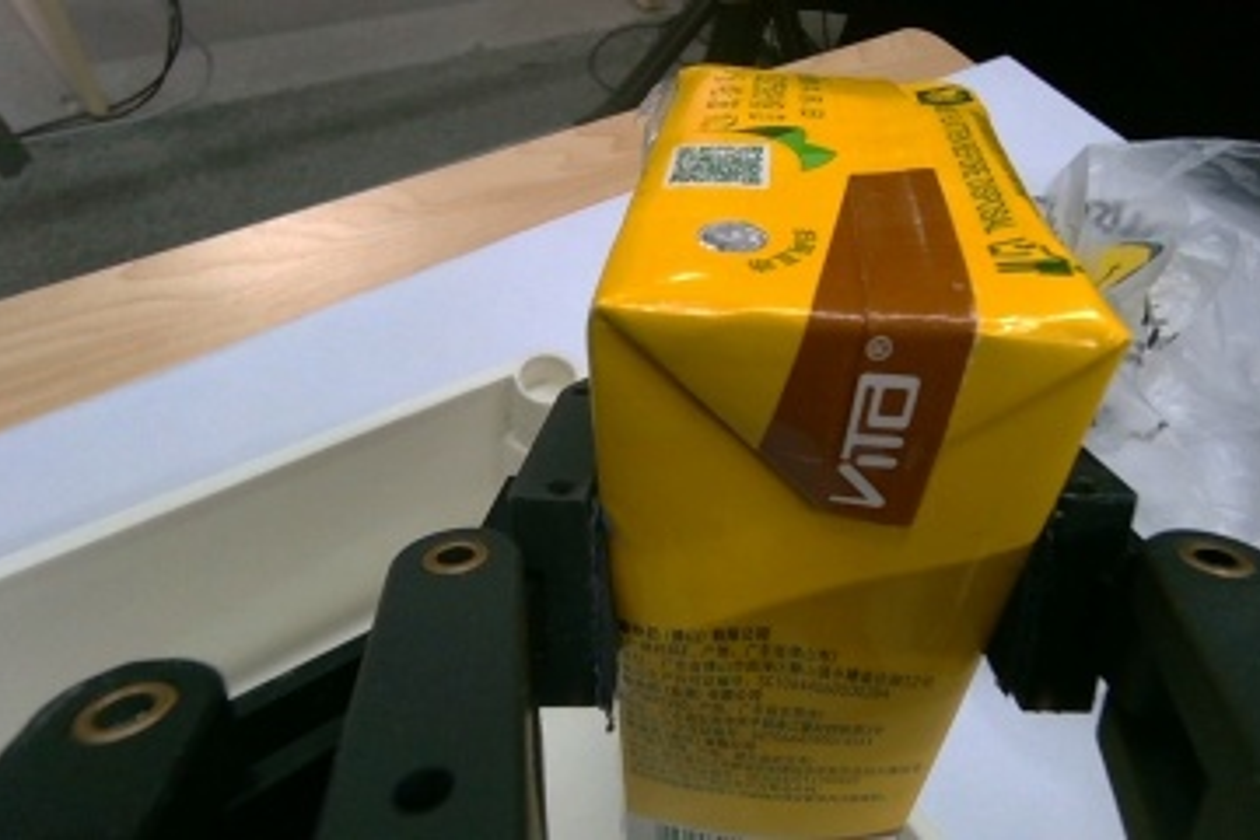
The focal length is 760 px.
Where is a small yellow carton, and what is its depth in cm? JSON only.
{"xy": [859, 341], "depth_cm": 6.0}
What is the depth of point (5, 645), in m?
0.16
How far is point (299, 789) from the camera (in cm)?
6.5
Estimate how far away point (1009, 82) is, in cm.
55.7
